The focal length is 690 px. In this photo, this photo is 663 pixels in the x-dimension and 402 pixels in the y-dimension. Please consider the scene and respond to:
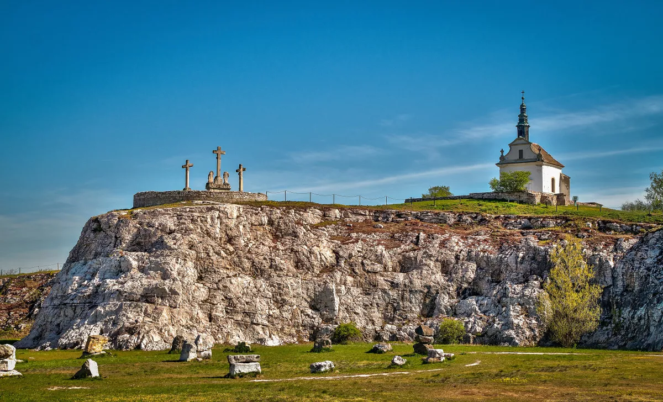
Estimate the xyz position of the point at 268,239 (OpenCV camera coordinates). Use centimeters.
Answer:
(-616, 379, 6681)

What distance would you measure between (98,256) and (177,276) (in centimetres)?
897

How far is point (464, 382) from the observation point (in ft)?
108

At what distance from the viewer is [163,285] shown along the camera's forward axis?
192ft

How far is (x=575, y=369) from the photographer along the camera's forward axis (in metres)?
36.4

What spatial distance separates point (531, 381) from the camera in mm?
32844

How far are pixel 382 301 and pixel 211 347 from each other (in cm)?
1724

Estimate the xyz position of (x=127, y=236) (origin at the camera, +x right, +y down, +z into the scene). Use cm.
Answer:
(-1879, 328, 6319)

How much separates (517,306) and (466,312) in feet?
14.9

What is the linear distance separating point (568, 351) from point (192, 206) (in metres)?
37.2

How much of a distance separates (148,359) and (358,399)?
21501 millimetres

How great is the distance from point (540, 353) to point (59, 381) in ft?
97.2

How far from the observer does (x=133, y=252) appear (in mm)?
61562

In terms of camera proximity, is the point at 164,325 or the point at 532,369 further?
the point at 164,325

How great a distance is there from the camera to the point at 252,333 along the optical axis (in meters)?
58.2

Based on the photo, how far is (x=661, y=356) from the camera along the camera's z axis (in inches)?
1642

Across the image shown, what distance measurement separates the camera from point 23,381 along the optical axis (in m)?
34.3

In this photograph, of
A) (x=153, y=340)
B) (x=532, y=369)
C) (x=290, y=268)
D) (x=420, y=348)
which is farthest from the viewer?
(x=290, y=268)

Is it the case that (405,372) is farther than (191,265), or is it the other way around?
(191,265)

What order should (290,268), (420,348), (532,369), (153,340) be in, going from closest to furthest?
(532,369), (420,348), (153,340), (290,268)

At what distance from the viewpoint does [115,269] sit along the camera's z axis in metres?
59.7

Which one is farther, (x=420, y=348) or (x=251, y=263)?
(x=251, y=263)

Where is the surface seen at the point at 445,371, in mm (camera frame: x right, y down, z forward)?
(6055, 9075, 36438)
